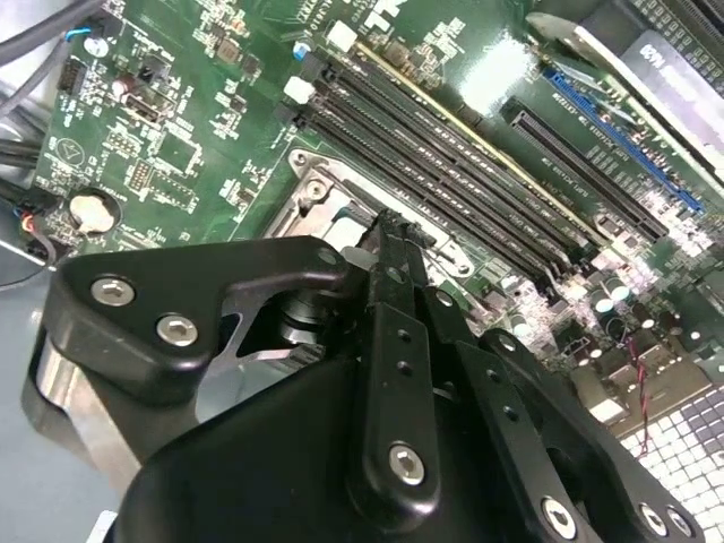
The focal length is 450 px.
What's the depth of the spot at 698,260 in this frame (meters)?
0.210 m
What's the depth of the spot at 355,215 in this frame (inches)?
7.9 in
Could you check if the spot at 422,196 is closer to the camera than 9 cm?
no
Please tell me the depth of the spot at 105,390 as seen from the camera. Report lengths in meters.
0.067 m
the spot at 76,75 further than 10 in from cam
no
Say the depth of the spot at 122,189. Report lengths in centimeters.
20.6 cm
